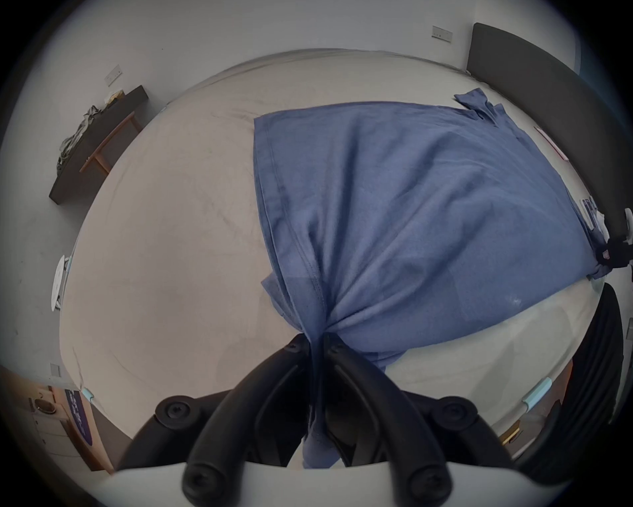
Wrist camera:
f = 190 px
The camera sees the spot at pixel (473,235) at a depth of 5.6 in.
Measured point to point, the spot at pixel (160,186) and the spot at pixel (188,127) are 8.8 in apart.
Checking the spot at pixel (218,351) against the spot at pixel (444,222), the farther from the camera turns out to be the spot at pixel (444,222).
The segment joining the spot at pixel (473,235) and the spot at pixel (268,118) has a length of 13.0 in.
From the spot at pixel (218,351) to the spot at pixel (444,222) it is 8.9 in.
